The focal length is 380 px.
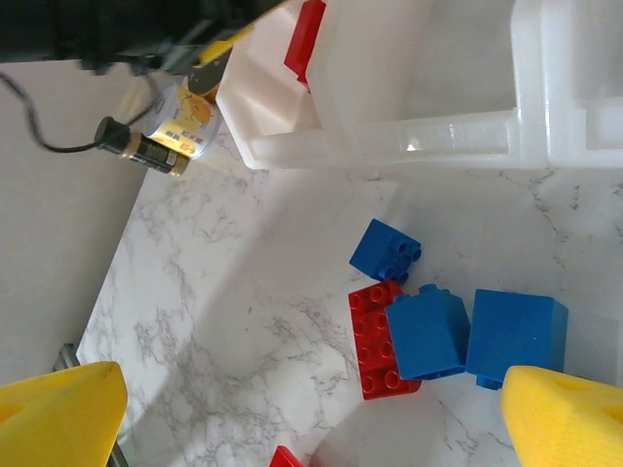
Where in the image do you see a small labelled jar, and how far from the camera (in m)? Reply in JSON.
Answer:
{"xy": [176, 127], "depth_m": 0.446}

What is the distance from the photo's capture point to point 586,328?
171mm

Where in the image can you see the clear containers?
(389, 136)

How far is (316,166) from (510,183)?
0.432ft

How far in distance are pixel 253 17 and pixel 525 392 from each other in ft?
0.703

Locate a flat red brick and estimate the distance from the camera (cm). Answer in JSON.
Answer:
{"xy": [380, 341], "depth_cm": 21.7}

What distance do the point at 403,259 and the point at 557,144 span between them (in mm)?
99

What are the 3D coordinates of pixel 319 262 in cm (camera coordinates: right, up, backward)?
(0.7, -2.0, -29.4)

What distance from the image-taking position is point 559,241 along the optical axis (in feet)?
0.616

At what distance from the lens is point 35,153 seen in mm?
551

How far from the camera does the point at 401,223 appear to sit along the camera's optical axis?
0.254 metres

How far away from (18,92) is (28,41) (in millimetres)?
472

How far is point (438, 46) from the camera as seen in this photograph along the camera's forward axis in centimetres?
27.0

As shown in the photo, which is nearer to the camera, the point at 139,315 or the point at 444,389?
the point at 444,389

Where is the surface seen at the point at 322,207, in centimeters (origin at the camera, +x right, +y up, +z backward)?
(0.9, 2.3, -30.9)

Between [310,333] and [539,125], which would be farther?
[310,333]

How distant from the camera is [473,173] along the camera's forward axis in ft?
0.750

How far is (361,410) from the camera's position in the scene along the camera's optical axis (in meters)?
0.235

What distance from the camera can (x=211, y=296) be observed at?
380mm

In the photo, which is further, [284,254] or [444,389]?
[284,254]
